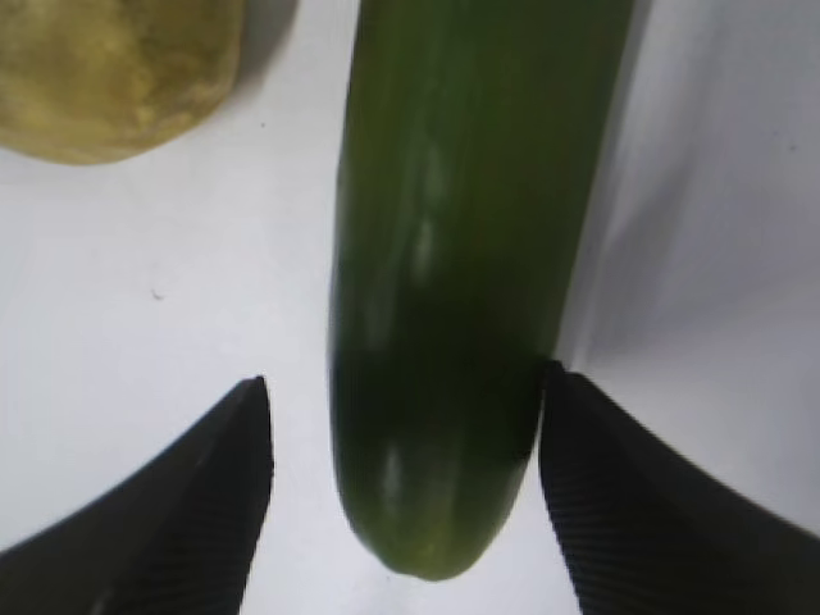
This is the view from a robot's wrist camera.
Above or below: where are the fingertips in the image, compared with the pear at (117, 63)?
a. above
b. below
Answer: b
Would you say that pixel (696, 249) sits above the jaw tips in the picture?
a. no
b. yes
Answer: b
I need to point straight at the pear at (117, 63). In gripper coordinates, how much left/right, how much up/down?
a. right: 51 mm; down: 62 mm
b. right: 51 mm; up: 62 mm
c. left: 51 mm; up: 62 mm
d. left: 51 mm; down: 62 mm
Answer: c
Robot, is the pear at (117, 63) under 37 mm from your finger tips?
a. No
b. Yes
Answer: a
